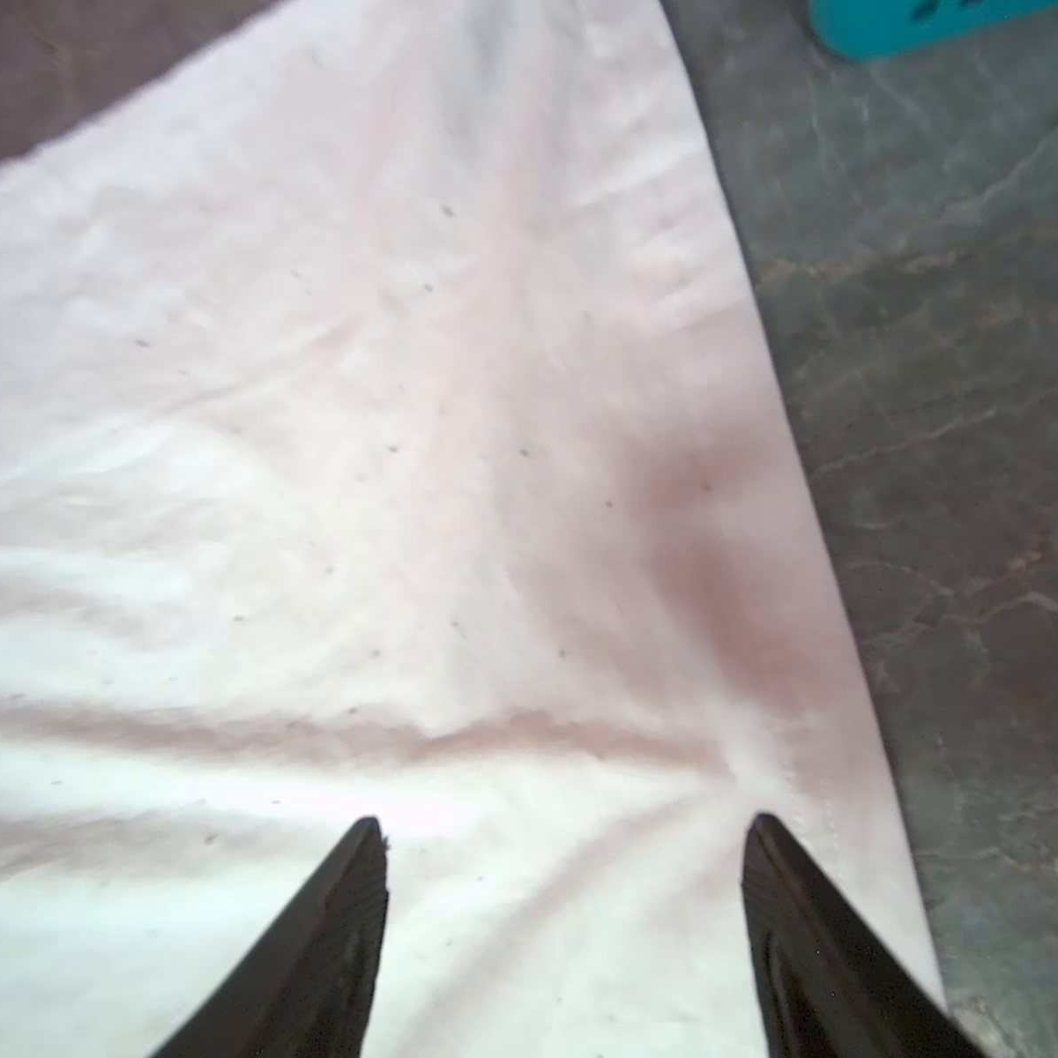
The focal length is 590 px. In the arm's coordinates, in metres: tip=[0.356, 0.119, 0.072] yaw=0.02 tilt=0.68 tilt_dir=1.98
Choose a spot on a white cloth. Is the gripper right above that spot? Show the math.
White cloth: pixel (263, 497)
Spot straight below the gripper: (621, 761)
Error right in the picture ≈ -0.114 m
Error up in the picture ≈ 0.071 m
Picture right, in the arm's axes = (cos(yaw), sin(yaw)) = (cos(0.02), sin(0.02)) = (1.000, 0.020)
Picture up, in the arm's axes = (-sin(yaw), cos(yaw)) = (-0.020, 1.000)
Move = error right × picture right + error up × picture up = -0.114 × (1.000, 0.020) + 0.071 × (-0.020, 1.000) = (-0.115, 0.069) m
Goal = tip + move = (0.356, 0.119) + (-0.115, 0.069) = (0.241, 0.188) m
Distance to move = √((-0.115)² + 0.069²) = 0.134 m
Lined up (within 0.02 m)? 0.134 ≥ 0.02, so no
